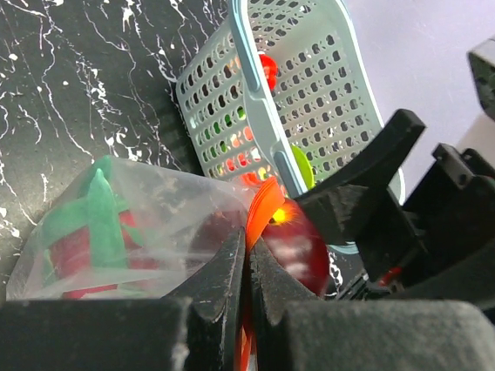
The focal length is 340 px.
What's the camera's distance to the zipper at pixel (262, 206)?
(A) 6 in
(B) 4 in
(A) 6 in
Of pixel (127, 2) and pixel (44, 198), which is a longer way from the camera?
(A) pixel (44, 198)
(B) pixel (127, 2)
(B) pixel (127, 2)
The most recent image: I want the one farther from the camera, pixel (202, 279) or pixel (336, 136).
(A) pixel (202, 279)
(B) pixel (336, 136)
(B) pixel (336, 136)
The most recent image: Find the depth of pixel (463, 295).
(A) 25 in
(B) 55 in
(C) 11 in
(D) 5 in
(D) 5 in
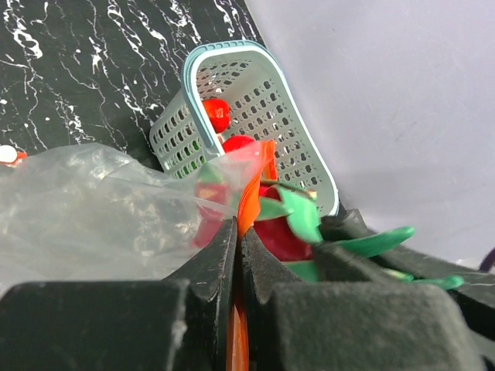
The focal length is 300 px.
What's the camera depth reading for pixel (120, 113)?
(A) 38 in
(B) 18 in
(B) 18 in
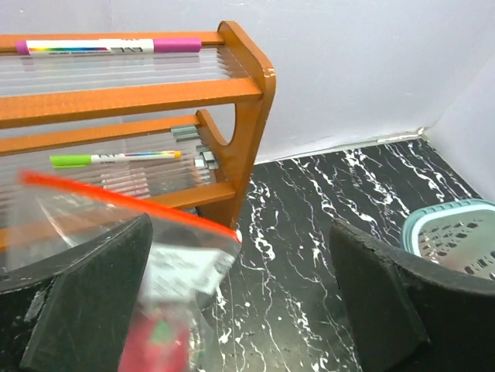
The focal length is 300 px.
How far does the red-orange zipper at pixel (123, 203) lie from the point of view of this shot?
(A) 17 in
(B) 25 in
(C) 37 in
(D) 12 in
(D) 12 in
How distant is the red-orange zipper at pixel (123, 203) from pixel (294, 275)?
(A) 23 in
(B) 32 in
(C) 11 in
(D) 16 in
(C) 11 in
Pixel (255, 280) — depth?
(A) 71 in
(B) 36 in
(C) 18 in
(C) 18 in
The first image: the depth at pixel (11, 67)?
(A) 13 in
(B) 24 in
(A) 13 in
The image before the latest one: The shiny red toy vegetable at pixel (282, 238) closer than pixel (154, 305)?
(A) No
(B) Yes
(A) No
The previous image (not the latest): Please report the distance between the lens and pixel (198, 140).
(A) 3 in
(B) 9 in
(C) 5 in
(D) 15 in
(D) 15 in
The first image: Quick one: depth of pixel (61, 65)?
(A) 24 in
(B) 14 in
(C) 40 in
(B) 14 in
